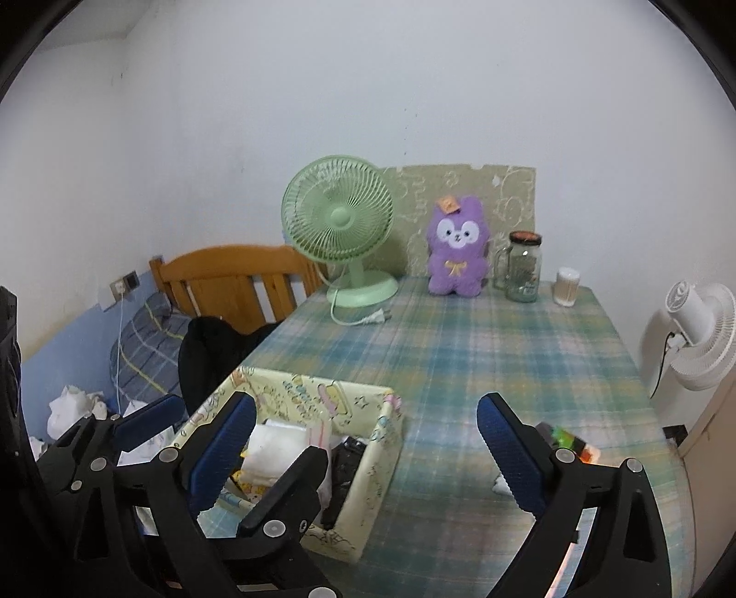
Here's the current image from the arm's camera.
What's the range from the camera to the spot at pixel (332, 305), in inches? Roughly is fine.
Around 25 in

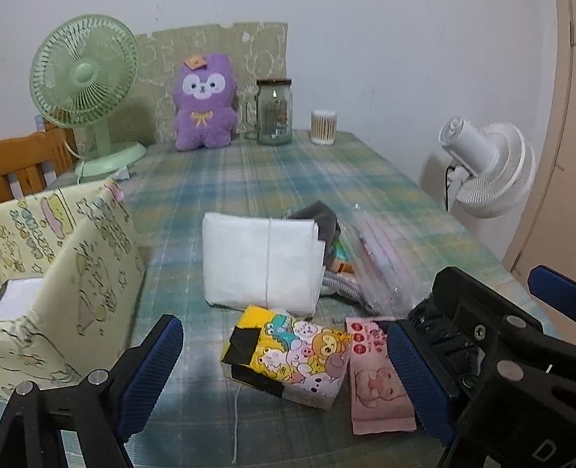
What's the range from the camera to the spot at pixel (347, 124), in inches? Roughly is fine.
Around 28 in

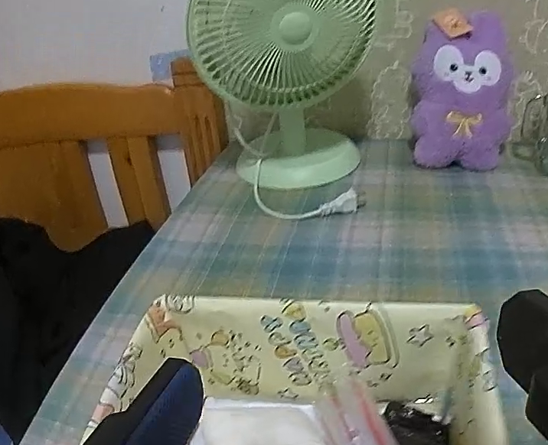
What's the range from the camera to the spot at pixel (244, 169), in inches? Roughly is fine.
Around 25 in

